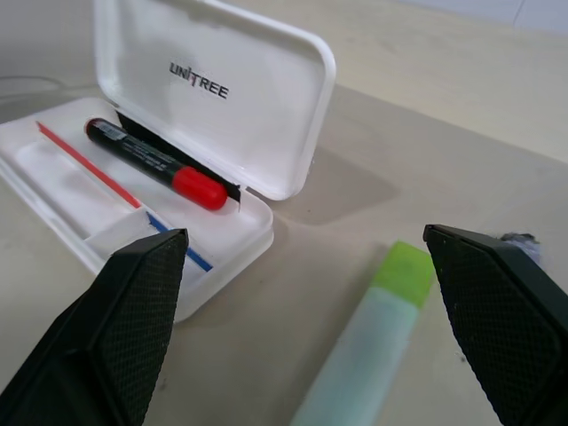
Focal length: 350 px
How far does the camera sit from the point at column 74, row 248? Its depth is about 0.179 m.
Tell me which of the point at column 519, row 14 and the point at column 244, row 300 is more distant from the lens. The point at column 519, row 14 is further.
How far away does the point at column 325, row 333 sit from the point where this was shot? Estimated at 0.161 m.
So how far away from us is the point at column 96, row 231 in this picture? About 0.192 m.
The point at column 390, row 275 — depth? Estimated at 0.169 m.
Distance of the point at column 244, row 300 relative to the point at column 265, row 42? About 0.130 m apart.
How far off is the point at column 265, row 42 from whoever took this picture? It's about 0.175 m away.
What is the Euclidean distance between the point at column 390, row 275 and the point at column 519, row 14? It comes to 0.585 m.
